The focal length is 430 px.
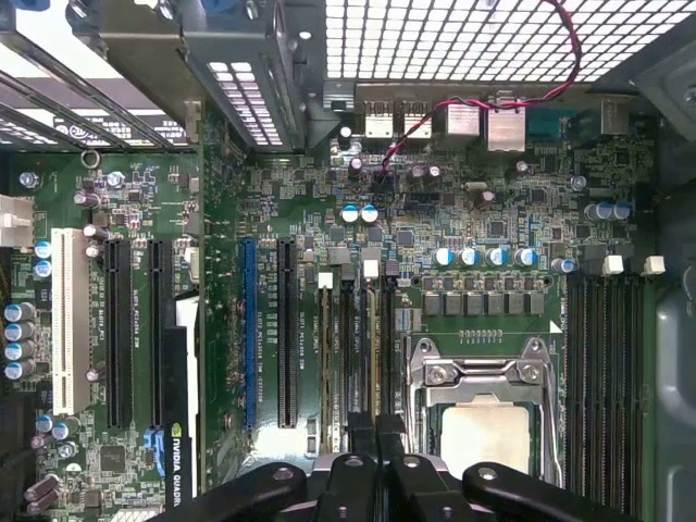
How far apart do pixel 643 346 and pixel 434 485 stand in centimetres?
18.0

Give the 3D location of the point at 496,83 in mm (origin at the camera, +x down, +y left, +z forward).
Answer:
(-77, -63, 179)

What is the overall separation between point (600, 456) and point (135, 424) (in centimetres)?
23.3

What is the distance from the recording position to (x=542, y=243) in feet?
0.706

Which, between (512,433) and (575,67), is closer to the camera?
(575,67)

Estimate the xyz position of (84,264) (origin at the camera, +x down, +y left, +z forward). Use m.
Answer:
(-0.001, 0.124, 0.203)

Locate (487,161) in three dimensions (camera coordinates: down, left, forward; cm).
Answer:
(-5.1, -6.8, 20.5)

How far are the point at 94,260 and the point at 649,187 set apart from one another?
0.919 feet

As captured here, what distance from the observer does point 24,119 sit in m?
0.163

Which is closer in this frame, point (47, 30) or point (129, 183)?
point (47, 30)

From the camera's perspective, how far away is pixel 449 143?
0.658 ft

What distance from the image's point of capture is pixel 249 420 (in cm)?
20.3

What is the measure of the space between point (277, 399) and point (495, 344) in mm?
111

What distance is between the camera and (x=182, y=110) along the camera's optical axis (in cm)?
14.9

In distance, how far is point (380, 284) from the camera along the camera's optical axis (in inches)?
8.20

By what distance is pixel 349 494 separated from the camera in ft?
0.301

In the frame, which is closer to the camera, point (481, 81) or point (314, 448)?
point (481, 81)

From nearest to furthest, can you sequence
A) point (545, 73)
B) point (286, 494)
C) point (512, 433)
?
point (286, 494) → point (545, 73) → point (512, 433)

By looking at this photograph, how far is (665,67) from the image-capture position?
0.155 meters

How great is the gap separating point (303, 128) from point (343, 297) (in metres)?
0.081

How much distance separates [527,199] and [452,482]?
6.13 inches

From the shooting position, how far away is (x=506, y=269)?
0.215 m

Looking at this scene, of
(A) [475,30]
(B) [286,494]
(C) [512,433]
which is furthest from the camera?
(C) [512,433]
